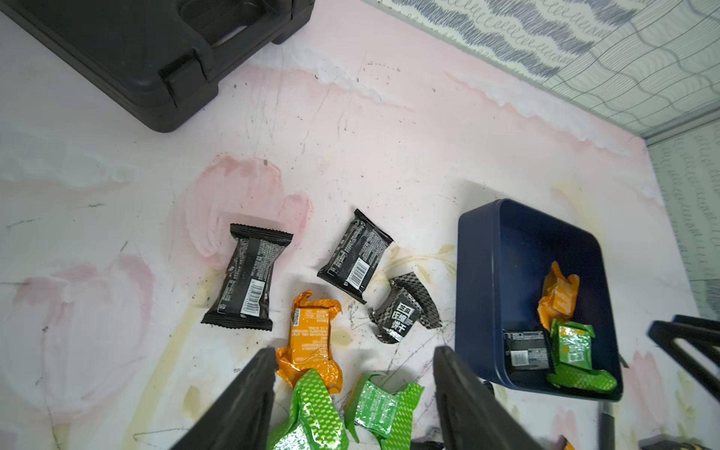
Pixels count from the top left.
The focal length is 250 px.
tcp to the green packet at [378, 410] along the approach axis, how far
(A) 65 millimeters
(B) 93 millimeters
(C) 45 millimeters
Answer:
(A)
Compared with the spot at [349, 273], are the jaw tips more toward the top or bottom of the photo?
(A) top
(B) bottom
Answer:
(B)
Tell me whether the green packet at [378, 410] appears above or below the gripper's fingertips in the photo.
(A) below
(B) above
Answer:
(A)
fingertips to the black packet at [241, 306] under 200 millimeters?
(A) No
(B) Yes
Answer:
(B)
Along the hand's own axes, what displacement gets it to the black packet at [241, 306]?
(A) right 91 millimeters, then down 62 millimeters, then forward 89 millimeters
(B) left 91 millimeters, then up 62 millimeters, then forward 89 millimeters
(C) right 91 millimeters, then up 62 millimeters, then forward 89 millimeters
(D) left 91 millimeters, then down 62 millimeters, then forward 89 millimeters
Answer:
(D)
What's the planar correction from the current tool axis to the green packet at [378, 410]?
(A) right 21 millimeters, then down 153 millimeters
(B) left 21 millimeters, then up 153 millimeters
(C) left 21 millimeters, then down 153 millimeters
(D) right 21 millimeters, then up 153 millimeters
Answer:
(A)
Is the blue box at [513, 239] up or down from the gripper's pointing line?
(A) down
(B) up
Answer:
(A)
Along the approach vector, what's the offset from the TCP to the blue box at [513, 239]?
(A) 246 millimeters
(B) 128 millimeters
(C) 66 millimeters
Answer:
(A)
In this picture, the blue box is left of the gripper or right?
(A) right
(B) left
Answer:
(A)
